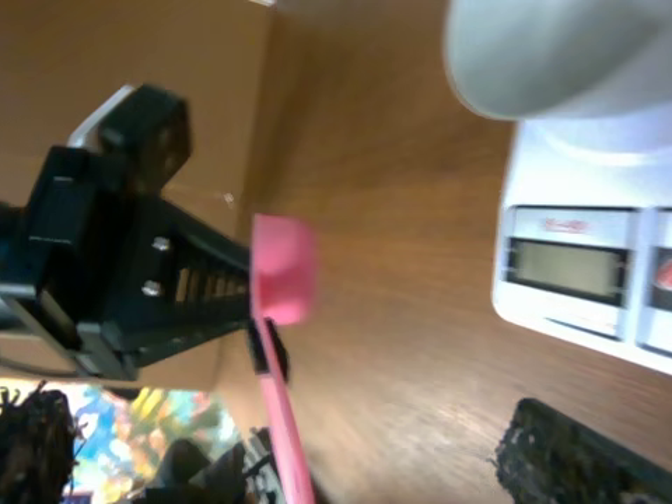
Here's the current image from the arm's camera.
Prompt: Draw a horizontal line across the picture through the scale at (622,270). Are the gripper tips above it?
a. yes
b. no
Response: b

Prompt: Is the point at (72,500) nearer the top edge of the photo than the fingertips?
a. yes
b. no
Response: b

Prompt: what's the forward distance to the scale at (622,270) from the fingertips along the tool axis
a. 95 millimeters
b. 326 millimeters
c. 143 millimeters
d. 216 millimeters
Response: a

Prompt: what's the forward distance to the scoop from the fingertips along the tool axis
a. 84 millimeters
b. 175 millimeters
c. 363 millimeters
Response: a

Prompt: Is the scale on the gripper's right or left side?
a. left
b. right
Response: b

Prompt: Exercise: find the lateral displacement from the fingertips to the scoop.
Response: Left: 6 millimeters.

